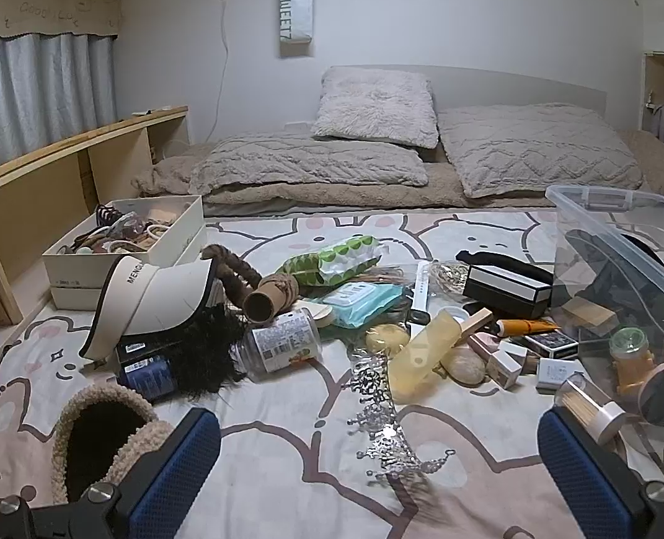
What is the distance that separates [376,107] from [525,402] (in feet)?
3.23

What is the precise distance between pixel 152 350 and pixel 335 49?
4.021ft

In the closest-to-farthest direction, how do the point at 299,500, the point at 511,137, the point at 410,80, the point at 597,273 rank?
the point at 299,500
the point at 597,273
the point at 511,137
the point at 410,80

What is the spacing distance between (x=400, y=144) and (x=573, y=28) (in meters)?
0.97

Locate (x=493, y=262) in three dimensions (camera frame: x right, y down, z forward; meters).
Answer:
(0.300, -0.015, 0.665)

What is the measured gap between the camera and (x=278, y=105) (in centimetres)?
134.4

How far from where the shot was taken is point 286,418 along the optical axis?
406 millimetres

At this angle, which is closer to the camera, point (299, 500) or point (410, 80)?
point (299, 500)

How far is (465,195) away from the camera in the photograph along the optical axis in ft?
3.30

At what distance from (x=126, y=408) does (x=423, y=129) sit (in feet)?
3.58

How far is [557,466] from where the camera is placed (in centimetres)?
8.6

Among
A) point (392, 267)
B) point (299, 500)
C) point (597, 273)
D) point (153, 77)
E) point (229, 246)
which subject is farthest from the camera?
point (153, 77)

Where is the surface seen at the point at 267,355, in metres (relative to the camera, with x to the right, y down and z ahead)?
(-0.082, 0.107, 0.466)

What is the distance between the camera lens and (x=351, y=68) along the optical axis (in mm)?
1222

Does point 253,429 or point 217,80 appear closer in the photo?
point 253,429

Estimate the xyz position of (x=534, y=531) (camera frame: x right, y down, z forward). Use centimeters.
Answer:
(17.0, 22.5, 23.6)

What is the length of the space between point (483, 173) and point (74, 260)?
1026 millimetres

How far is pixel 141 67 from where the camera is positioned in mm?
1258

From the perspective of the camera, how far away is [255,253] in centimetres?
82.2

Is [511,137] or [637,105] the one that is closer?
[511,137]

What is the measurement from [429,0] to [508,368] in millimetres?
1344

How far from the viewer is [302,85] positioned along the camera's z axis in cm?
130.6

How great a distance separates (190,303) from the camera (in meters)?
0.48
